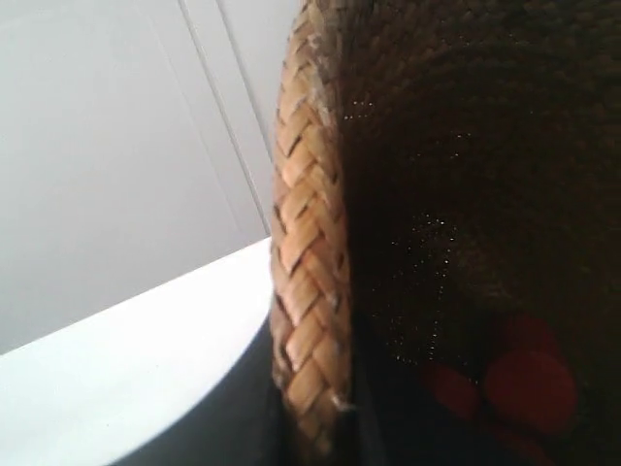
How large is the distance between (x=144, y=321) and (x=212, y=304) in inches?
3.41

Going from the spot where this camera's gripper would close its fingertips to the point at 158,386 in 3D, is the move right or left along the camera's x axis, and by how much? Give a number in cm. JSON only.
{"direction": "left", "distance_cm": 14.9}

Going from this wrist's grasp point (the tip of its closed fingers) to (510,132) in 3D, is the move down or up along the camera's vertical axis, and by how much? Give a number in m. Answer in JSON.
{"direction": "up", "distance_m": 0.064}

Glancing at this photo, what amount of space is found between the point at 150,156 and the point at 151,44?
125 millimetres

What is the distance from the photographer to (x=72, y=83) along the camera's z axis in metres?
0.511

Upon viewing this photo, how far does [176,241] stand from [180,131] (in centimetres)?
14.5

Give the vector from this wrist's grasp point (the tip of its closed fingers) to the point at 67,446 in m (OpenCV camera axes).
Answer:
(-0.220, 0.181, 0.317)

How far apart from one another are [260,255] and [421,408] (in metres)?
0.566

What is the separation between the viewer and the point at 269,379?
81mm

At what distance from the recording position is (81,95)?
51.7cm

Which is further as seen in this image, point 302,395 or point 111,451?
point 111,451

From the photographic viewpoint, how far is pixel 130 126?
1.786 feet

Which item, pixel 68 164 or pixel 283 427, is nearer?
pixel 283 427

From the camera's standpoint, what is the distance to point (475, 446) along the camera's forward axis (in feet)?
0.205

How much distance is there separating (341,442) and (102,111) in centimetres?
53.1

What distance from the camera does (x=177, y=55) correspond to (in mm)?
533

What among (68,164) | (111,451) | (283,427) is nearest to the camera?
(283,427)

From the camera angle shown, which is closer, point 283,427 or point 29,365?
point 283,427

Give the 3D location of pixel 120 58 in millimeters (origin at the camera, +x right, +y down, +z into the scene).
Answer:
(-202, -164, 517)

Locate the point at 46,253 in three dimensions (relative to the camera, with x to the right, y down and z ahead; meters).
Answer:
(-0.310, 0.050, 0.569)

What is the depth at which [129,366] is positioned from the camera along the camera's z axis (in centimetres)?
51.0

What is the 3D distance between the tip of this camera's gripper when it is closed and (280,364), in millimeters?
43

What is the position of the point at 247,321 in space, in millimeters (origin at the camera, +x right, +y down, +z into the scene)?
(-66, 120, 522)

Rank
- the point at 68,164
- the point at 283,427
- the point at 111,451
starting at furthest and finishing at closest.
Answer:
the point at 68,164
the point at 111,451
the point at 283,427

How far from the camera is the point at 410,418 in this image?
0.070 metres

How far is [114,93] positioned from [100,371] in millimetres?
300

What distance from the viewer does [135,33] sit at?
518 millimetres
